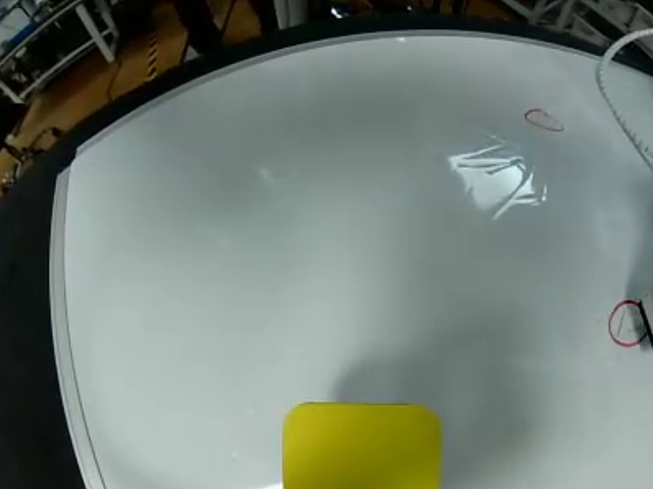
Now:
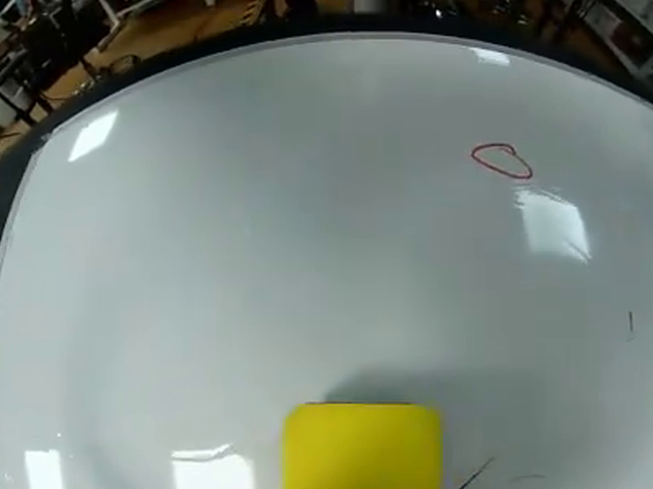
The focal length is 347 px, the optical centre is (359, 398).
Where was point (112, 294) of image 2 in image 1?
[286, 247]
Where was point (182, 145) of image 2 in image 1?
[293, 122]
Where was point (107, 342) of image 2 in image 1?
[300, 290]
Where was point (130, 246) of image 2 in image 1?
[288, 204]
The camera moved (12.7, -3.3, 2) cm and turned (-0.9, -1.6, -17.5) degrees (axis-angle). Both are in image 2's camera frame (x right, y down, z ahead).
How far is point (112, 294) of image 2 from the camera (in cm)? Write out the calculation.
Same point in image 1: (286, 247)
Lens distortion: too large to triangulate
Depth by eye ≈ 14.7 cm
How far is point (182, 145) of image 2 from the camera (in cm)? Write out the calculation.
Same point in image 1: (293, 122)
Lens distortion: too large to triangulate
Depth by eye ≈ 14.9 cm
